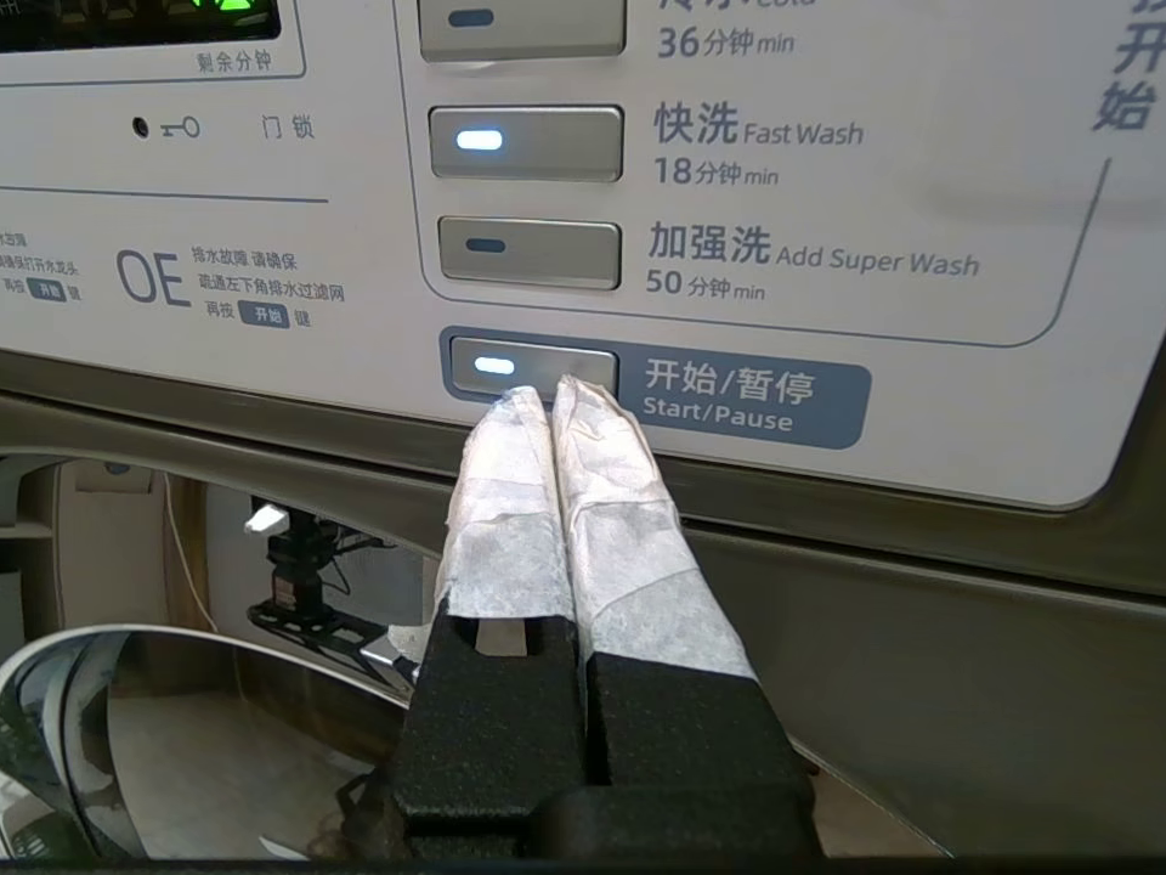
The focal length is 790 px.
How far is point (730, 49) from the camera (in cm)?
9.9
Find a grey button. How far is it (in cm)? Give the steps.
Pixel: (494, 141)
Endpoints: (431, 144), (622, 144)
Size in the image = 622 - 431 = 191 px
True size ≈ 3.0 cm
Distance = focal length · true size / size in the image = 790 · 3.0 / 191 = 12.4 cm
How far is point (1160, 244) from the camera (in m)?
0.094
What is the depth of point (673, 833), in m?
0.060
